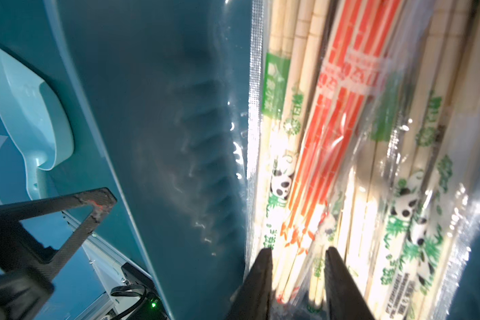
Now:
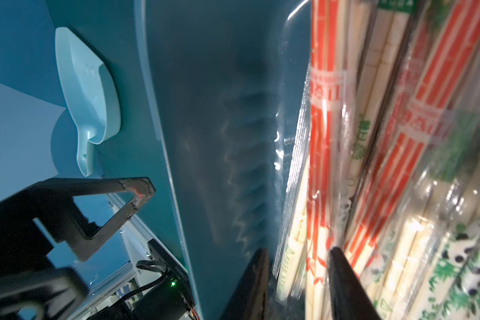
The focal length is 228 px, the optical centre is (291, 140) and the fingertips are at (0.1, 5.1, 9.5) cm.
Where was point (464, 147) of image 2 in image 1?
[394, 107]
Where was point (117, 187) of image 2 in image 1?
[73, 202]
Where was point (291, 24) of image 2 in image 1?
[231, 8]
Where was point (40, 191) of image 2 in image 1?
out of view
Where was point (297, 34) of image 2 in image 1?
[238, 18]
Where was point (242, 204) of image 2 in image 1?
[205, 199]
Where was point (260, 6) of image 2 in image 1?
out of view
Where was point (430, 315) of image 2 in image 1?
[390, 272]
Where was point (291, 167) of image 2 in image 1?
[249, 152]
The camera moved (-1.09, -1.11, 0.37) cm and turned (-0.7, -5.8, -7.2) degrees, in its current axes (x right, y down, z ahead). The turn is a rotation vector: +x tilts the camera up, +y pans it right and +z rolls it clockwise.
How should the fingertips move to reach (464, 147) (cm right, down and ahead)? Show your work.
Match in image 1: (394, 107)
Lens distortion: small
Corrected for the turn = (394, 107) rotated by (0.7, 5.8, 7.2) degrees = (427, 118)
Shift in x = 427 − 464 = -37 px
Pixels from centre = 427 − 291 = 136 px
Depth = (focal length × move right − pixels from centre × move ahead) / shift = (228 × (-1.09) − 136 × 0.37) / (-37) = (-248.52 − 50.32) / (-37) = -298.84 / (-37) = 8.1 cm
Right of the camera = (x − centre x) × depth / focal length = (464 − 291) × 8.1 / 228 = 6.1 cm
Down from the camera = (y − centre y) × depth / focal length = (147 − 140) × 8.1 / 228 = 0.2 cm
From the fingertips = (right, down, depth) − fingertips = (6.1, 0.2, 8.1) − (0.1, 5.1, 9.5) = (6.0, -4.9, -1.4) cm
If I closed now, would that point be between the fingertips? no
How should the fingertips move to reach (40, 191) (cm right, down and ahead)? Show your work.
Match in image 1: out of view, so can't triangulate
Depth by eye ≈ 15.7 cm
Right of the camera ≈ -17.4 cm
Down from the camera ≈ 3.3 cm
From the fingertips = (right, down, depth) − fingertips = (-17.4, 3.3, 15.7) − (0.1, 5.1, 9.5) = (-17.5, -1.8, 6.2) cm
If I closed now, would that point be between the fingertips? no
